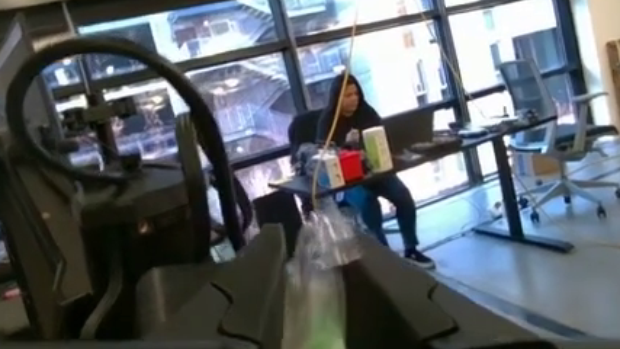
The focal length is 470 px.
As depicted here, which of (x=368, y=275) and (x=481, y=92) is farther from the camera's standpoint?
(x=481, y=92)

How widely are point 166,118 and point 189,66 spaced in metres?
0.438

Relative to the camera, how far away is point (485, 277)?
2846mm

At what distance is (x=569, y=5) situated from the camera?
15.704ft

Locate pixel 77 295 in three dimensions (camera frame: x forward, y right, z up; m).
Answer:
(0.278, -0.143, -0.074)

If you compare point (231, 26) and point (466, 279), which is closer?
point (466, 279)

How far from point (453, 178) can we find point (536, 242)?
1.253 meters

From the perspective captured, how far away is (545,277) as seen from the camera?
2665 millimetres

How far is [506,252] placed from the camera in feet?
10.140

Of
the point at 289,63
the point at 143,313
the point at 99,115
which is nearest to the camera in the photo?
the point at 143,313

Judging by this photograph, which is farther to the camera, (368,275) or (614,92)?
(614,92)

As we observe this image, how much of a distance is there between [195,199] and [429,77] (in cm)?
428.0

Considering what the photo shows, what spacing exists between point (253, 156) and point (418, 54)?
174.5cm

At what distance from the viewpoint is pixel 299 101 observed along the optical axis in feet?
12.487

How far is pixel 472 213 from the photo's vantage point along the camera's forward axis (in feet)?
12.501

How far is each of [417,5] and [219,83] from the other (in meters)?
1.888

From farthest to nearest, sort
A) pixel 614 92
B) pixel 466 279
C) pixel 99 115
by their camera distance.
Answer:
1. pixel 614 92
2. pixel 466 279
3. pixel 99 115

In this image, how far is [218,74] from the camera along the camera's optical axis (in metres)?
3.568

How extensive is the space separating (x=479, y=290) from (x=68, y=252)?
8.861 feet

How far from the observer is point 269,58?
369.5 centimetres

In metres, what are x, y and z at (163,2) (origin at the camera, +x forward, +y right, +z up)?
(3.312, -1.079, 1.265)

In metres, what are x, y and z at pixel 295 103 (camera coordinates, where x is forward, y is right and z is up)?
(3.805, -0.126, 0.575)

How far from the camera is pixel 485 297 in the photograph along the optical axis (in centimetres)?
260.5
